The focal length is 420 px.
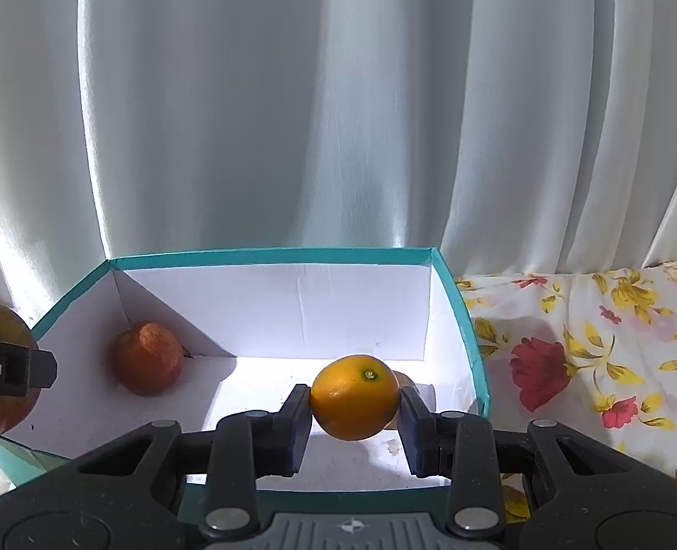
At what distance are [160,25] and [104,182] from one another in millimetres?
149

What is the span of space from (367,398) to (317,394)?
0.053 ft

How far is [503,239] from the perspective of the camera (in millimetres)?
438

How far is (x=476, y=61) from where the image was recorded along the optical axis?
13.21 inches

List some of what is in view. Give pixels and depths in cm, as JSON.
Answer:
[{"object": "reddish fruit", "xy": [147, 362], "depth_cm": 32.1}, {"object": "box", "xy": [458, 337], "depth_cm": 24.2}]

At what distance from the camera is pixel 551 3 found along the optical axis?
11.58 inches

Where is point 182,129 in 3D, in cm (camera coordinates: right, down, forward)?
(-14.0, -13.1, 34.4)

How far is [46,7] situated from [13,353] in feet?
1.152

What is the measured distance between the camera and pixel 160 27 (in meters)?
0.291

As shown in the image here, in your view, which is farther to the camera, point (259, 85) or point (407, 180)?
point (407, 180)

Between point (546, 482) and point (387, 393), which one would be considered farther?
point (387, 393)

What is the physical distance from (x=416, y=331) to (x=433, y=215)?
0.134m

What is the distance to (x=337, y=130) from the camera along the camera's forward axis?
1.213 ft

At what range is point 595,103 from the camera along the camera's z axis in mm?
350

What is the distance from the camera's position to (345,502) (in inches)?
5.44

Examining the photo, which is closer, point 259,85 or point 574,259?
point 259,85

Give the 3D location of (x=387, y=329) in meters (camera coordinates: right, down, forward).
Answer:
(0.041, 0.045, 0.348)

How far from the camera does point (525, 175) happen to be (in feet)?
1.292
